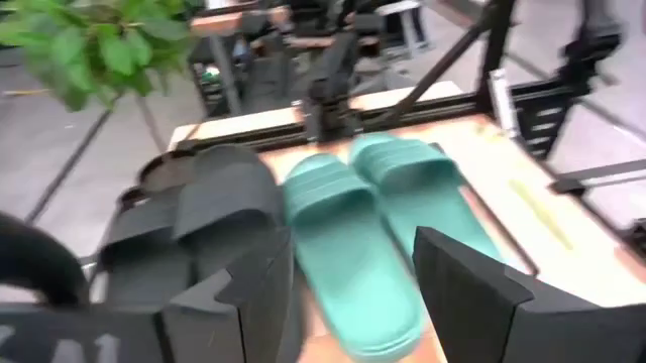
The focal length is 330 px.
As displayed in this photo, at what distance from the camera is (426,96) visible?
883 mm

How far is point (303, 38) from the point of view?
0.471 m

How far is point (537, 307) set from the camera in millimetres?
57

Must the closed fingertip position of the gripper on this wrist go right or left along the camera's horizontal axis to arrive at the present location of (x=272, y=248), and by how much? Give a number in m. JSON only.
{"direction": "left", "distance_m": 0.024}

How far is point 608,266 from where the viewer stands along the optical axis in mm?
466

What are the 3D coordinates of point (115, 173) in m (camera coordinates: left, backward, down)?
(1.523, -2.357, -0.083)

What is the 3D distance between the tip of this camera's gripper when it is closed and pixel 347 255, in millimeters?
208

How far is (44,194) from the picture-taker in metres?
2.256

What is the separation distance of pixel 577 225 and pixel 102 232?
221.3 centimetres

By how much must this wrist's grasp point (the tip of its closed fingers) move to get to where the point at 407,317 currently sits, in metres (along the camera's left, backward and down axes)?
(-0.056, -0.152, 0.087)

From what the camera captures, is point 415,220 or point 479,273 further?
point 415,220

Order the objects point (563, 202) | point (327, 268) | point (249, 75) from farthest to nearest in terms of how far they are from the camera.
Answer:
1. point (249, 75)
2. point (563, 202)
3. point (327, 268)

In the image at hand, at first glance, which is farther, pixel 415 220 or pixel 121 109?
pixel 121 109

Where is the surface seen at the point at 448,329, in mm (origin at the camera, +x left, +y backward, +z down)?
(-31, -82, 36)

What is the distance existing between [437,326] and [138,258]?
330 millimetres

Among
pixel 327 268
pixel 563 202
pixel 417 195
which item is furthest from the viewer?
pixel 563 202

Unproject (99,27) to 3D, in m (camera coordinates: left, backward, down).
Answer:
(0.237, -0.340, -0.166)

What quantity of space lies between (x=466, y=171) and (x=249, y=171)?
483 mm

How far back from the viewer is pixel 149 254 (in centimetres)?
33.4

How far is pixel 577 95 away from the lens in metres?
0.798

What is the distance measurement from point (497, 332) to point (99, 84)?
1.462 feet

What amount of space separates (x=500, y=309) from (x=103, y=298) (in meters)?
0.346

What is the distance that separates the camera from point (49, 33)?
0.334m

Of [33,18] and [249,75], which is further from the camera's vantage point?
[249,75]

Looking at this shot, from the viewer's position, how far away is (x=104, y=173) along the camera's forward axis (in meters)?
2.372

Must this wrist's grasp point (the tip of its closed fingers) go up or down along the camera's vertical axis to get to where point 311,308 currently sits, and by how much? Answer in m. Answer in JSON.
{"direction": "down", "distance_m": 0.099}

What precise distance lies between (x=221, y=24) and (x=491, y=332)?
2.114 meters
